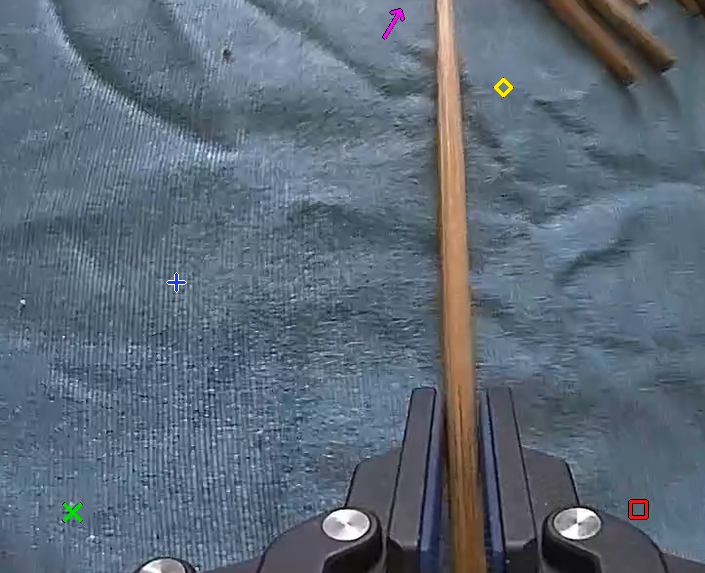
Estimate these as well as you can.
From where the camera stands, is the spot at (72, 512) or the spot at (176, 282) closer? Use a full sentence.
Of the spot at (176, 282) and the spot at (72, 512), the one nearer the lens is the spot at (72, 512).
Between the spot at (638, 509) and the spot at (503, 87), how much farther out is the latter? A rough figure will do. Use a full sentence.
Subtracting the depth of the spot at (638, 509) from that of the spot at (503, 87) gives 4 centimetres.
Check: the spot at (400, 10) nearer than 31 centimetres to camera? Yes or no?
Yes.
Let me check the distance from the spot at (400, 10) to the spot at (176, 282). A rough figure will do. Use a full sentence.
In the real scene, the spot at (400, 10) and the spot at (176, 282) are separated by 11 centimetres, point to point.
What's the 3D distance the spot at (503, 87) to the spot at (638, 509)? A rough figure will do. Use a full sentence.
The estimated distance from the spot at (638, 509) to the spot at (503, 87) is 12 centimetres.
